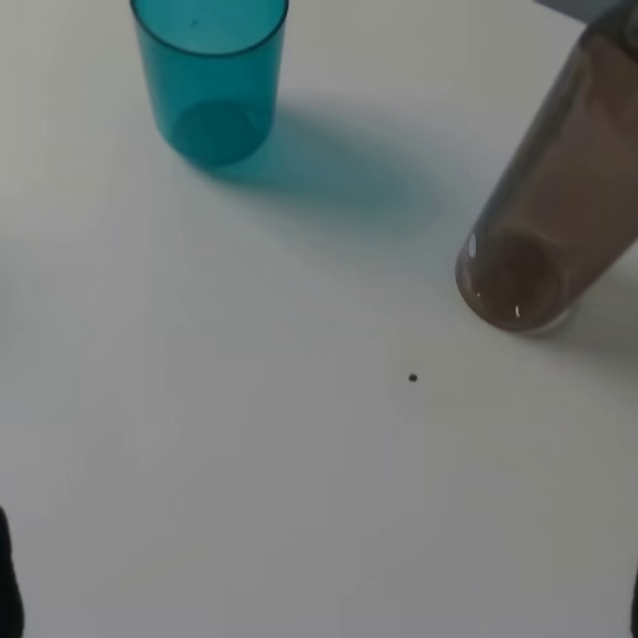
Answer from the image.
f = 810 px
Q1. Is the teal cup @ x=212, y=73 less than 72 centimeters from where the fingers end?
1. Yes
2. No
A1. 1. Yes

